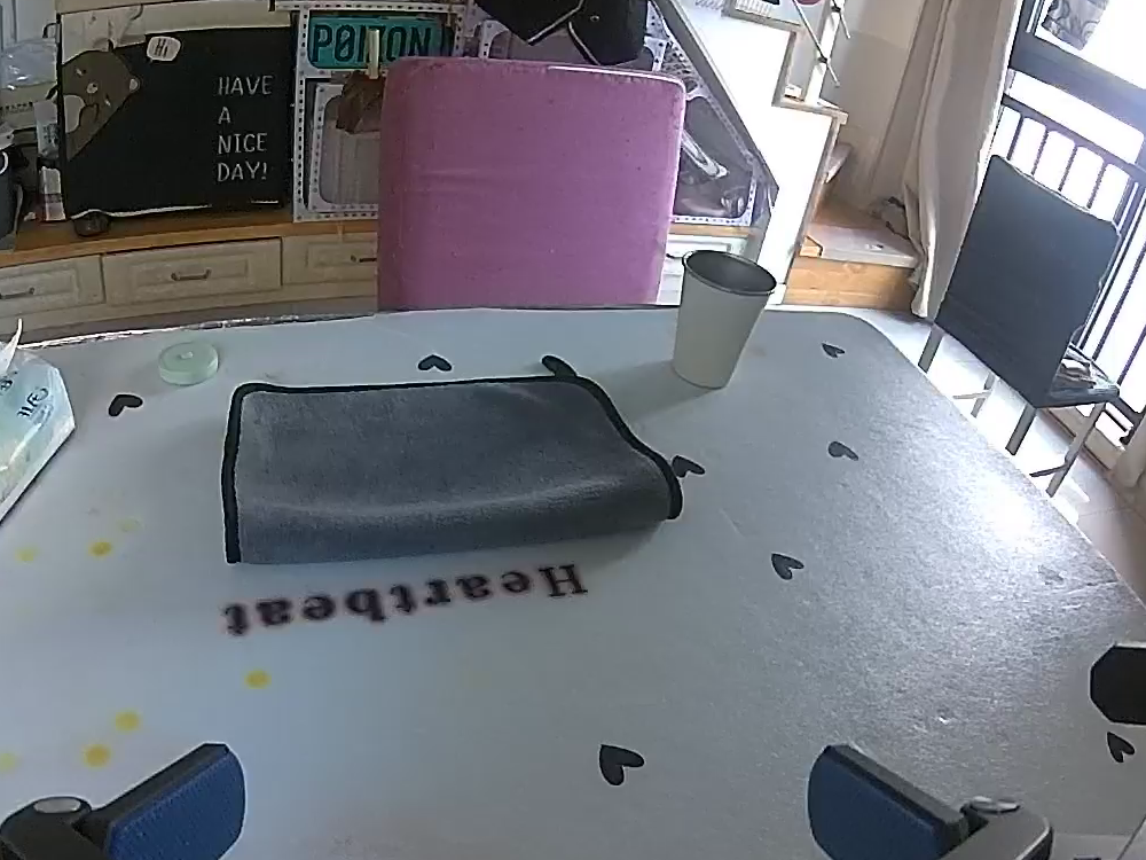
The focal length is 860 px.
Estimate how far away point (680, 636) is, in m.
0.51
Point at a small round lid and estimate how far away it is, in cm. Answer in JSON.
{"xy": [188, 366], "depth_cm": 63.4}
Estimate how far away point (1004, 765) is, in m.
0.47
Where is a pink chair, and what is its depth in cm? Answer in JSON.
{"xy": [532, 182], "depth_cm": 192.6}
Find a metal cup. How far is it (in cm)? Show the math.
Pixel: (719, 317)
Endpoints: (679, 302), (749, 336)
Apparent size = sqrt((749 - 679)^2 + (336 - 302)^2) = 78 px
Real size: about 6.6 cm
Distance = focal length * real size / apparent size = 860 * 6.6 / 78 = 72.8 cm
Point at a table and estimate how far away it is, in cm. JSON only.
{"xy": [415, 727], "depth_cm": 44.1}
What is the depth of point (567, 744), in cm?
44.6
